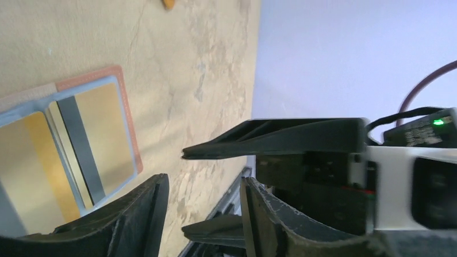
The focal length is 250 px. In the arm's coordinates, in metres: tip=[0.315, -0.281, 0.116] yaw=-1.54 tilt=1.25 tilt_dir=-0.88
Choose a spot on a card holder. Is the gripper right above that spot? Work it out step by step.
Card holder: pixel (54, 157)
Spot straight below the gripper: (83, 159)
Offset right in the picture: about -0.023 m
Offset up in the picture: about 0.009 m
Picture right, in the arm's axes = (cos(yaw), sin(yaw)) = (cos(-1.54), sin(-1.54)) = (0.031, -1.000)
Picture up, in the arm's axes = (-sin(yaw), cos(yaw)) = (1.000, 0.031)
Move = offset right * picture right + offset up * picture up = -0.023 * (0.031, -1.000) + 0.009 * (1.000, 0.031) = (0.008, 0.023) m
New position = tip + move = (0.315, -0.281) + (0.008, 0.023) = (0.323, -0.258) m
Length of the move = sqrt(0.008^2 + 0.023^2) = 0.024 m
Lined up (within 0.02 m)? 0.024 >= 0.02, so no
